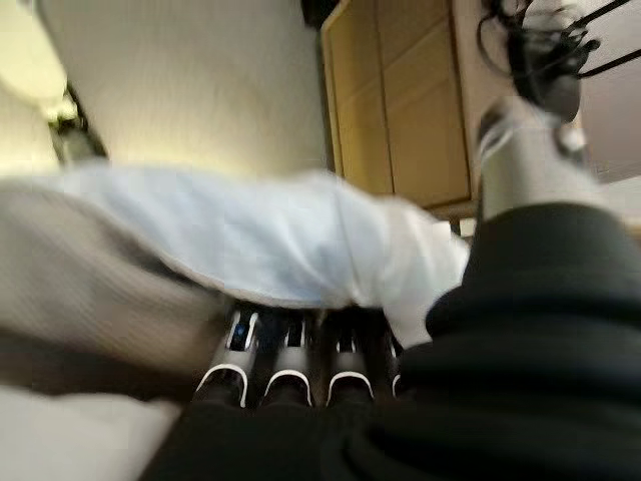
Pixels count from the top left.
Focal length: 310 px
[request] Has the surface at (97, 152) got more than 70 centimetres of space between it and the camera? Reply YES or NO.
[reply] NO.
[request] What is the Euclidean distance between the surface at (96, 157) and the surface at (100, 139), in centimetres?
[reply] 3.4 centimetres.
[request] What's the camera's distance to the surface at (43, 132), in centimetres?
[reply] 46.0 centimetres.
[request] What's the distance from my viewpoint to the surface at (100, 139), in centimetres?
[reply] 49.8 centimetres.
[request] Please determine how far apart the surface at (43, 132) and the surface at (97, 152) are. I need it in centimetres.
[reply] 7.0 centimetres.
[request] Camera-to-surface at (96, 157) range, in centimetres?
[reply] 48.6 centimetres.
